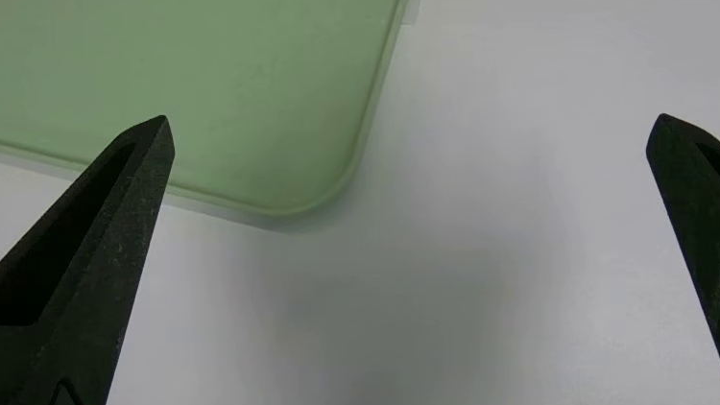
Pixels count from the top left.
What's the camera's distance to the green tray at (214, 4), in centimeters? 31.1
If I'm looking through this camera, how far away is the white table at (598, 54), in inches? 10.7
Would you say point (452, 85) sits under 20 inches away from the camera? yes
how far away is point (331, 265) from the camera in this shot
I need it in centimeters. 26.3
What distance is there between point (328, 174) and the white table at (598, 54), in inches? 5.1
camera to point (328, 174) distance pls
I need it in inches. 10.8
